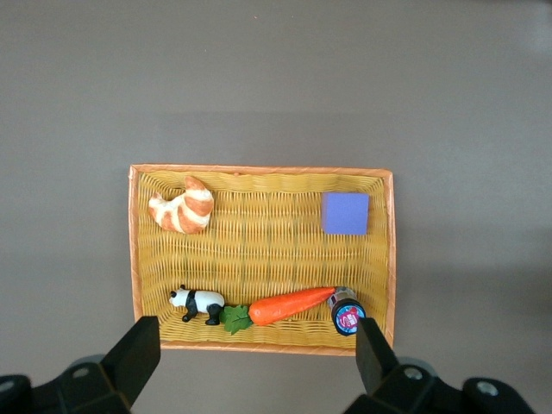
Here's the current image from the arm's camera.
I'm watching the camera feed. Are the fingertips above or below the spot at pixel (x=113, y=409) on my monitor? above
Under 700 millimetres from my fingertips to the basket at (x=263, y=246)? yep
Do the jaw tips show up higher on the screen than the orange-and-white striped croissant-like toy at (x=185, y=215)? nope
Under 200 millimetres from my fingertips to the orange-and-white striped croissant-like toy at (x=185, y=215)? nope
